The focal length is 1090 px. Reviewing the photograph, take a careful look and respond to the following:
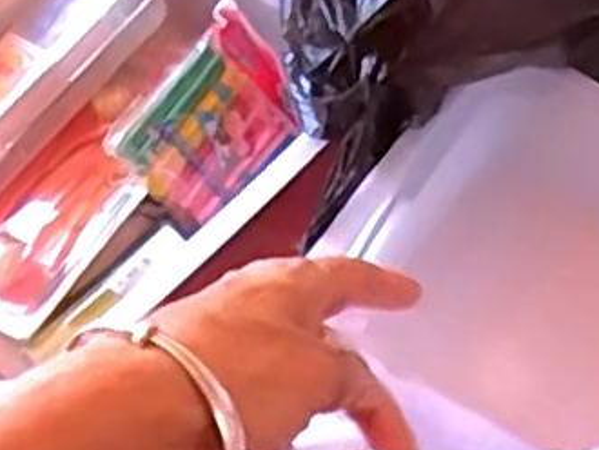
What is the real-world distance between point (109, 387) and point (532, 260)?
14.96 inches

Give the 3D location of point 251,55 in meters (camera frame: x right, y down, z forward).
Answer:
(-0.028, -0.100, 0.638)

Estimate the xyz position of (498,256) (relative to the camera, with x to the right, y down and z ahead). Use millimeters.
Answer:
(114, 18, 621)

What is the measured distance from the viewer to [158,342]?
29.9cm

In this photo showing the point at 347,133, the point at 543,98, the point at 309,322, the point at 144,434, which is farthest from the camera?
the point at 543,98

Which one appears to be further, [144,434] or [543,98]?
[543,98]

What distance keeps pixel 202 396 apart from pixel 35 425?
0.05 m

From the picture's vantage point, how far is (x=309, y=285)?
35.3 centimetres

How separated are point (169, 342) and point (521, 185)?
0.36m

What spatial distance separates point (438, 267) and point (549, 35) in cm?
14.8

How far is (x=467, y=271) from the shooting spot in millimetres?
626

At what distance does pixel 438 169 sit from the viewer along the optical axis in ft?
2.00

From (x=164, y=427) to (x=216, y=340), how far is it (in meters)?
0.03

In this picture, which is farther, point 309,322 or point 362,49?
point 362,49

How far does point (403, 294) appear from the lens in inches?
16.06

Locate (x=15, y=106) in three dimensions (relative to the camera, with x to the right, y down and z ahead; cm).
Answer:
(-16.0, -6.7, 61.3)

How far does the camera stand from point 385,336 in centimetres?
63.3

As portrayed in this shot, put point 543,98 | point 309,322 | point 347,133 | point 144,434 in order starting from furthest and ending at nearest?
point 543,98, point 347,133, point 309,322, point 144,434

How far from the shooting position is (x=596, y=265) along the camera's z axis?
612 mm

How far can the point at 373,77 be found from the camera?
53.9cm

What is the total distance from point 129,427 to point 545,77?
379 mm

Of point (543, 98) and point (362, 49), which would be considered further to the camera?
point (543, 98)

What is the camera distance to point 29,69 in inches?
24.55
